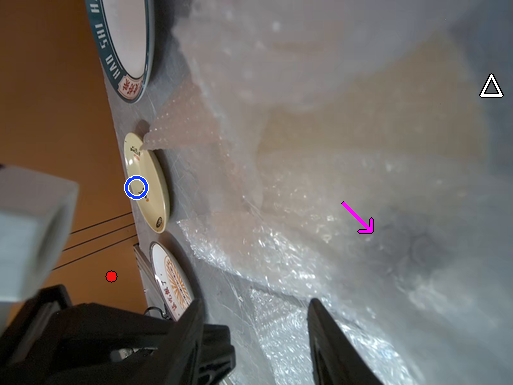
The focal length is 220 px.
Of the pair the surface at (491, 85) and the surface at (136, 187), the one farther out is the surface at (136, 187).
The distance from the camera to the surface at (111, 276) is 62.2 cm.
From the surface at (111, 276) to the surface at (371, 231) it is 72.4 cm.
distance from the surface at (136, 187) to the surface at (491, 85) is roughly 45.0 cm
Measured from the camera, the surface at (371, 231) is 12.2 cm away.
